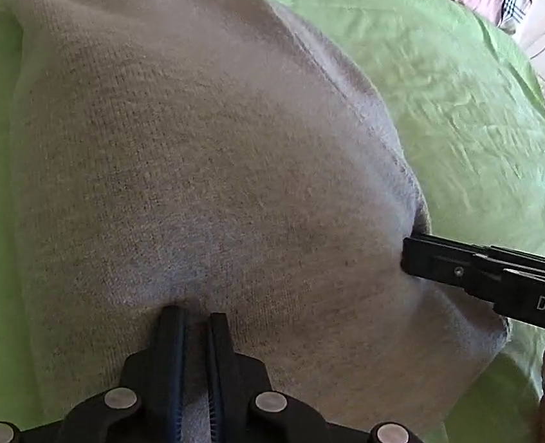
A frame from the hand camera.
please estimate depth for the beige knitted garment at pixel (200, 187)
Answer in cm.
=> Depth: 11.8 cm.
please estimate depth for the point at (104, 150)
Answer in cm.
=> The point at (104, 150) sits about 10.8 cm away.
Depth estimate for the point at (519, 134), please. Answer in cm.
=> Around 45.8 cm.
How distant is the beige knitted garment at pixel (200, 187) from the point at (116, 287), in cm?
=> approx 4.0 cm
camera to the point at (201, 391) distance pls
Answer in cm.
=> Looks like 9.5 cm.
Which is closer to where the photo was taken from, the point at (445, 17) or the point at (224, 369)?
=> The point at (224, 369) is the nearer one.
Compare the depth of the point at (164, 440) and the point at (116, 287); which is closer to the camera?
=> Closer: the point at (164, 440)
